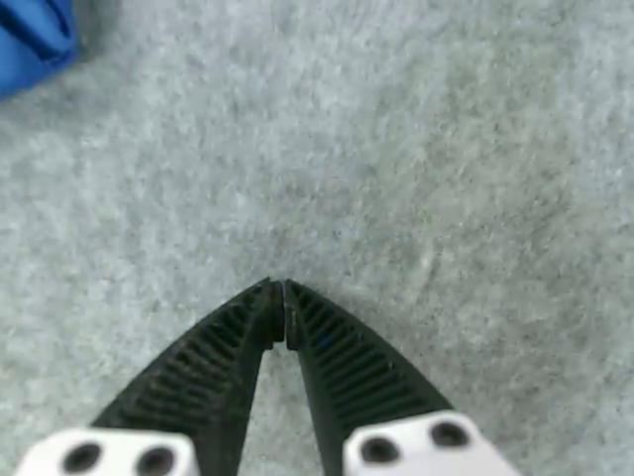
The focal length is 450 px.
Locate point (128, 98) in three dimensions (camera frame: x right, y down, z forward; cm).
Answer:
(-4.6, -3.3, 11.2)

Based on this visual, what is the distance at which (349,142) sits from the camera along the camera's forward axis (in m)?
0.121

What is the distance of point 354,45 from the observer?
0.385 ft

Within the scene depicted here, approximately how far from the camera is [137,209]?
4.59 inches

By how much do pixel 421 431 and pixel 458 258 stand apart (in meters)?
0.065

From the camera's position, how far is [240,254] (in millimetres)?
122

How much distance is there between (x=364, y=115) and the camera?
0.121 m

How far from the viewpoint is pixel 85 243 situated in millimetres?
116

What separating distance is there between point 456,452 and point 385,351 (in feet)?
0.095

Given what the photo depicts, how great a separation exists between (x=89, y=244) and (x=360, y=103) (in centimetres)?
8.0

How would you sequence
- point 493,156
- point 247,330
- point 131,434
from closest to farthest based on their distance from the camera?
point 131,434 → point 247,330 → point 493,156

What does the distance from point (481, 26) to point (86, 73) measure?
4.02 inches

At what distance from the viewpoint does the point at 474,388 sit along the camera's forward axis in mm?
138

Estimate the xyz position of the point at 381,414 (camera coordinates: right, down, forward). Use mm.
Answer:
(13, 34, 84)

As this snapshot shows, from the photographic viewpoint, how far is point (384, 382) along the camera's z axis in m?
0.092

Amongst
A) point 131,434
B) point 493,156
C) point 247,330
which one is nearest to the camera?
point 131,434

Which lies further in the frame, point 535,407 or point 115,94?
point 535,407

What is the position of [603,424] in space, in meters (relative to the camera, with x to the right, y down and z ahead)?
(0.096, 0.063, 0.147)

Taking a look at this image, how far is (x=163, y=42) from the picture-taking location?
11.1cm

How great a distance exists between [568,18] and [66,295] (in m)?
0.154

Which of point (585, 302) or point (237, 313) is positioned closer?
point (237, 313)

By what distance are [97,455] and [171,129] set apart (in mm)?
75
